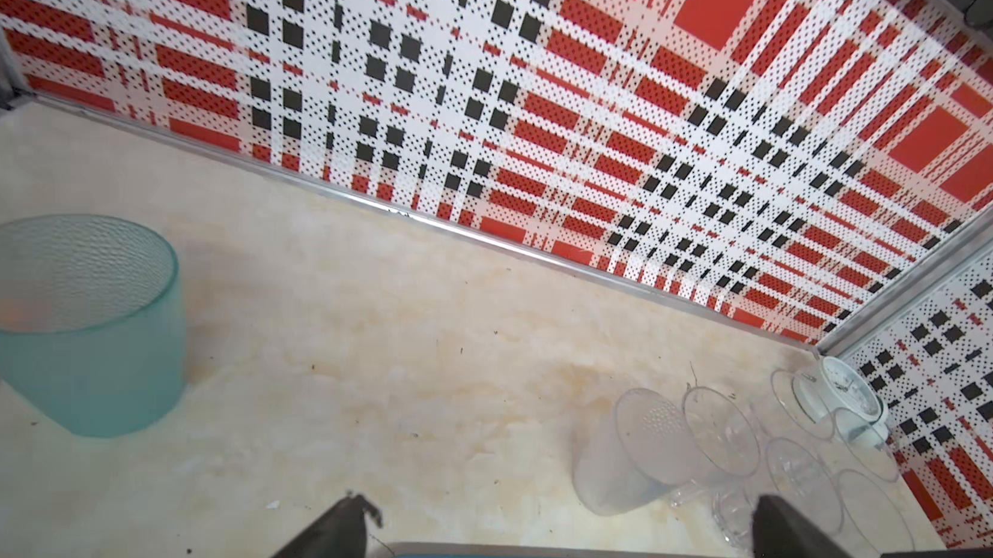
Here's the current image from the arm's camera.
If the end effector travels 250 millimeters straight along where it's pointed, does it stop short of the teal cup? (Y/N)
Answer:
N.
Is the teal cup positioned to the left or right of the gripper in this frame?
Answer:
My answer: left.
